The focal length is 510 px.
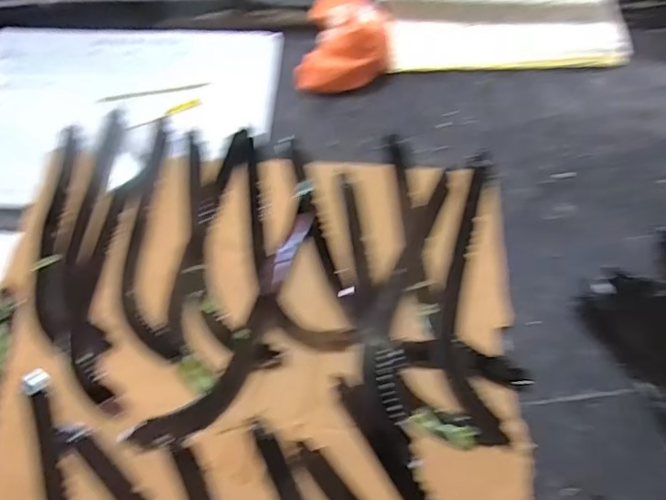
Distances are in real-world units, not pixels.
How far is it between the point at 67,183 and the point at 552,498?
1.357 ft

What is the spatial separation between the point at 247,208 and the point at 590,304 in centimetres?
25.1

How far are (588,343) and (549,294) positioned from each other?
3.9 centimetres

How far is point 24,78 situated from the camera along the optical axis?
492 millimetres

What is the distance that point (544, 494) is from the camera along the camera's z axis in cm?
29.7

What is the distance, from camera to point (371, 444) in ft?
1.00

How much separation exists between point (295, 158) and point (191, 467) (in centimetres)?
23.6

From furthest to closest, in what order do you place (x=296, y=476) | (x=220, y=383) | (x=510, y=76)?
(x=510, y=76)
(x=220, y=383)
(x=296, y=476)

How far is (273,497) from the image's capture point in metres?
0.30

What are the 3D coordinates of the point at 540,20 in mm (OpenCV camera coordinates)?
(197, -219, 486)

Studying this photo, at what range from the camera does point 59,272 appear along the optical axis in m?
0.38

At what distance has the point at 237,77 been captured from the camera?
18.74 inches

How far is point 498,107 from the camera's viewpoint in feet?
1.44

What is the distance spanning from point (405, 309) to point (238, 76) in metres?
0.28

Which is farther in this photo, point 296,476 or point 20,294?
point 20,294

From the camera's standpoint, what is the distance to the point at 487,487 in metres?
0.29

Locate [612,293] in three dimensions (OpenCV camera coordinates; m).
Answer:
(0.181, 0.028, 0.336)

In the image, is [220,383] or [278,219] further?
[278,219]

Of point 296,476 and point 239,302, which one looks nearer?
point 296,476

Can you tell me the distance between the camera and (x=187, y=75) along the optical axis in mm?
481

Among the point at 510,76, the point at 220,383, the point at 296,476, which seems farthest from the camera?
the point at 510,76

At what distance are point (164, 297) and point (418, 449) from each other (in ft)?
0.66

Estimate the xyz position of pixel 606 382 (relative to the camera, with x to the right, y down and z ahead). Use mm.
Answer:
(168, 81, 318)
